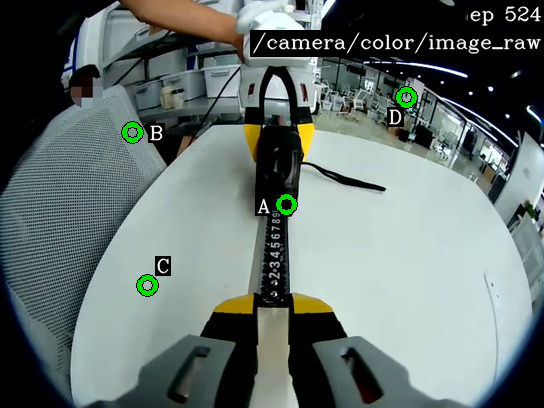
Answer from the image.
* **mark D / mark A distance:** 6.133 m
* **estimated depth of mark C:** 0.129 m
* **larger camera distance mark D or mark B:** mark D
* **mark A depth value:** 0.183 m
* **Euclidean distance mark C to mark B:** 0.247 m
